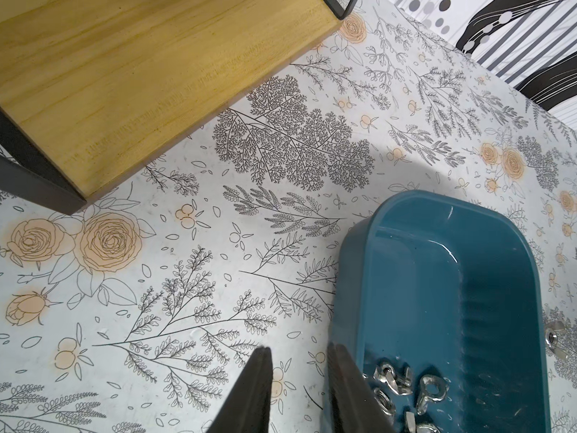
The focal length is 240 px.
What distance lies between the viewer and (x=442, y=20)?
1.007 ft

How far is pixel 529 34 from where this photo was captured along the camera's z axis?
0.29 metres

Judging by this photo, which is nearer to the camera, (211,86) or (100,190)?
(100,190)

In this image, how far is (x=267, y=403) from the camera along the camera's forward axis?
3.31 inches

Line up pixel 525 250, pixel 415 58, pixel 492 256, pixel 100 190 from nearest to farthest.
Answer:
pixel 100 190 < pixel 525 250 < pixel 492 256 < pixel 415 58

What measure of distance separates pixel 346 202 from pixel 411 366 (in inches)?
5.89

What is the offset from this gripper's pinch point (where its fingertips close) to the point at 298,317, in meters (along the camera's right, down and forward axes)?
(0.006, 0.027, 0.103)

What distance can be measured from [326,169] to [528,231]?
271 mm

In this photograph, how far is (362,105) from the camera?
0.824ft

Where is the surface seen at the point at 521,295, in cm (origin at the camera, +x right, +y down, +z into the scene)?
(19.6, 6.3, 20.0)

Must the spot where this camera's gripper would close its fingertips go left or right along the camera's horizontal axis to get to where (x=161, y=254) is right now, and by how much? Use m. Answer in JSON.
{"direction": "left", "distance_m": 0.095}

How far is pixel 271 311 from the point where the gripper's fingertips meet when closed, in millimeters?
102

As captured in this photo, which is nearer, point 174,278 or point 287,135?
point 174,278

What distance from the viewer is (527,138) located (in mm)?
319

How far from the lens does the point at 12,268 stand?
15.4cm

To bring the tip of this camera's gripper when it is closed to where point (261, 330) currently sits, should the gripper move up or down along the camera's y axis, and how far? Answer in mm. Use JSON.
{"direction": "down", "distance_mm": 32}

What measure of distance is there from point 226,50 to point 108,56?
8.6cm

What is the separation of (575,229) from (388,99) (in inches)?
12.20

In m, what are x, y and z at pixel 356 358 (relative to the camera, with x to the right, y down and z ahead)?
(0.040, 0.077, 0.140)

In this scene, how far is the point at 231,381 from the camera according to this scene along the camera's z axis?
0.583ft

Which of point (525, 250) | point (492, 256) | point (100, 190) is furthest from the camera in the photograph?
point (492, 256)

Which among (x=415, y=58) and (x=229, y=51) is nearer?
(x=229, y=51)

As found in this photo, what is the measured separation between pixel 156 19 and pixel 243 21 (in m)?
0.07

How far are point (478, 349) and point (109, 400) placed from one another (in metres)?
0.30

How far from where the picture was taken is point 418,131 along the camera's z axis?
0.27 meters

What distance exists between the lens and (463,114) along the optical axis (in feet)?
0.96

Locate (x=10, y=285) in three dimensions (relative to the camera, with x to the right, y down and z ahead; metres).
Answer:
(-0.171, 0.039, 0.153)
